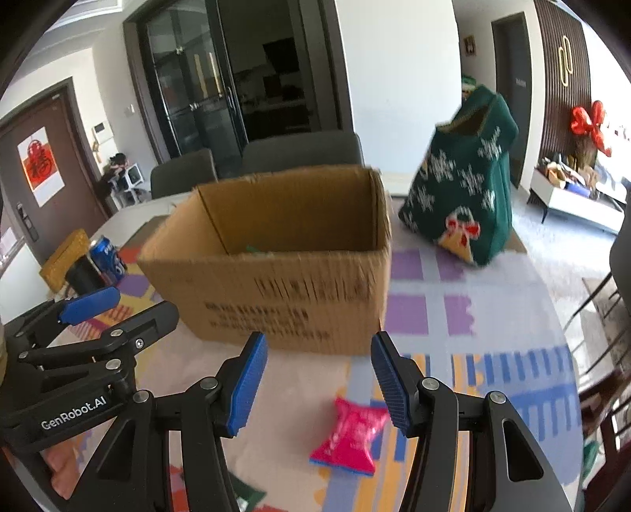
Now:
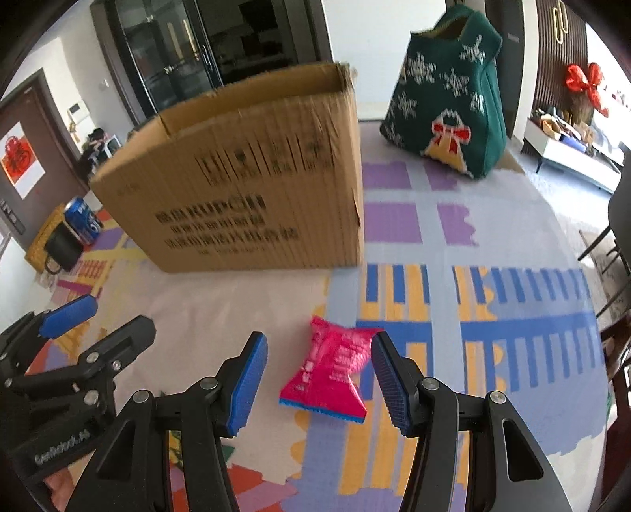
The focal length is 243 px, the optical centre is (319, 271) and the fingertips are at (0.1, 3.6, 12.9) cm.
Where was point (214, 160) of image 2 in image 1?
[271, 284]
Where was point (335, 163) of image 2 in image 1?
[369, 298]
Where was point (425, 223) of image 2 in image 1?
[432, 315]
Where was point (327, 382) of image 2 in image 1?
[348, 449]
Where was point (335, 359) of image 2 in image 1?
[355, 432]
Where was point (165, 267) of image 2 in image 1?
[200, 335]
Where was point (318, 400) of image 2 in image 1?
[339, 461]
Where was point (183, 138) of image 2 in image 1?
[244, 262]
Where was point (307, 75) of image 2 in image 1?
[341, 175]
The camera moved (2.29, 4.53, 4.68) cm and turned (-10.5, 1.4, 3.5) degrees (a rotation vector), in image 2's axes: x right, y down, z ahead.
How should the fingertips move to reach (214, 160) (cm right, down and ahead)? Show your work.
Match in image 1: (271, 284)
Lens distortion: too large to triangulate
Depth by eye ≈ 12.4 cm
Right of the camera ≈ -6.2 cm
Down from the camera ≈ -6.6 cm
From the fingertips = (right, down, depth) − fingertips = (-6.2, -6.6, 12.4) − (0.1, 3.6, 12.9) = (-6.3, -10.2, -0.5) cm
Between the fingers? no
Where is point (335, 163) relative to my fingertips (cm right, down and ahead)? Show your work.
Match in image 1: (369, 298)
Lens distortion: too large to triangulate
Depth by eye ≈ 12.4 cm
Right of the camera ≈ 0.9 cm
Down from the camera ≈ -5.9 cm
From the fingertips = (right, down, depth) − fingertips = (0.9, -5.9, 12.4) − (0.1, 3.6, 12.9) = (0.8, -9.5, -0.5) cm
Between the fingers? no
